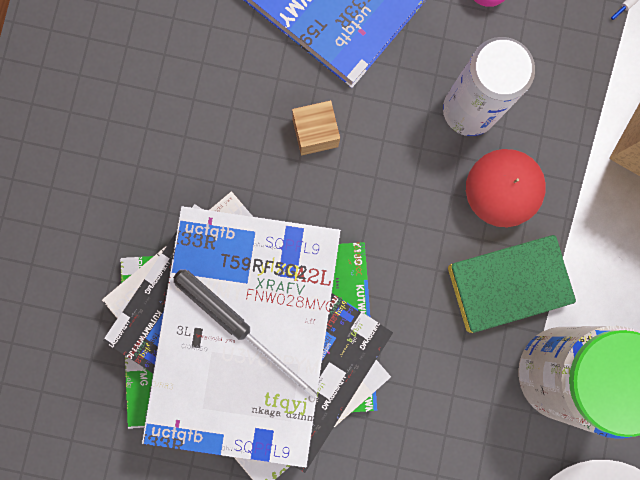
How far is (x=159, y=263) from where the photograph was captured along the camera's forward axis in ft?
2.41

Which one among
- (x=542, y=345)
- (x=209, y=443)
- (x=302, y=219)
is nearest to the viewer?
(x=209, y=443)

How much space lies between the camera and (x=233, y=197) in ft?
2.47

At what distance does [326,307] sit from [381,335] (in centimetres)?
6.4

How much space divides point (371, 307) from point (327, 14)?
0.920 ft

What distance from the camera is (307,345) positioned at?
0.70m

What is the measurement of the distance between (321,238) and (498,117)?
0.19 meters

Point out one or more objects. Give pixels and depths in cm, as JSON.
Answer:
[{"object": "jar", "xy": [585, 378], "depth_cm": 63.0}, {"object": "screwdriver", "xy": [229, 320], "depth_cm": 68.2}]

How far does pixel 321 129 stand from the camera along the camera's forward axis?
763 millimetres

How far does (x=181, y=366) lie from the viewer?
69.2cm

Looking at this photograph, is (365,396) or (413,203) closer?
(365,396)

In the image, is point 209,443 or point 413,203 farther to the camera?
point 413,203

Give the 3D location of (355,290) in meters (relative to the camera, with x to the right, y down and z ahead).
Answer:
(0.033, 0.046, 0.768)

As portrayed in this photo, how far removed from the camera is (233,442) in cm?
68.7

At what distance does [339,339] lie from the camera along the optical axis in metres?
0.73

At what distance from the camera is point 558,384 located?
0.66 metres

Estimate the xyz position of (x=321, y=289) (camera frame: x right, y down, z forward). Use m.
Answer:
(0.001, 0.042, 0.703)

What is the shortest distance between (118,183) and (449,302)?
0.33 meters
